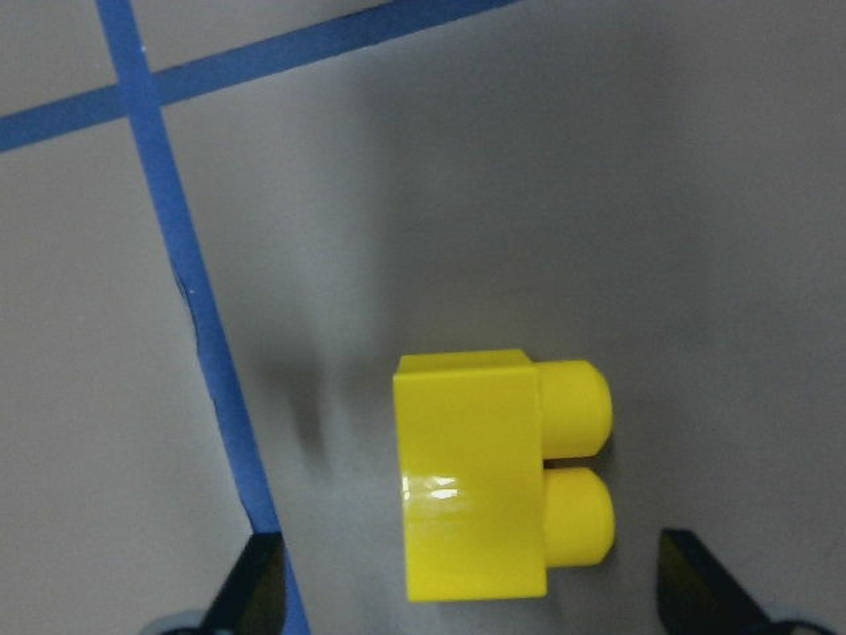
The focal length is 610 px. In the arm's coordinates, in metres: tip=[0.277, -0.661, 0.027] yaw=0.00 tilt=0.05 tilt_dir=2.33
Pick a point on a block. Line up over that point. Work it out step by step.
Block: pixel (496, 470)
Going straight down, the gripper lands at: (474, 539)
Error right in the picture: about 0.006 m
Error up in the picture: about 0.019 m
Picture right, in the arm's axes = (cos(yaw), sin(yaw)) = (cos(0.00), sin(0.00)) = (1.000, 0.000)
Picture up, in the arm's axes = (-sin(yaw), cos(yaw)) = (0.000, 1.000)
Move = error right * picture right + error up * picture up = 0.006 * (1.000, 0.000) + 0.019 * (0.000, 1.000) = (0.006, 0.019) m
Target = tip + move = (0.277, -0.661) + (0.006, 0.019) = (0.283, -0.642) m
Length of the move = sqrt(0.006^2 + 0.019^2) = 0.01992 m
Lined up before moving (within 0.02 m)? 0.01992 < 0.02, so yes
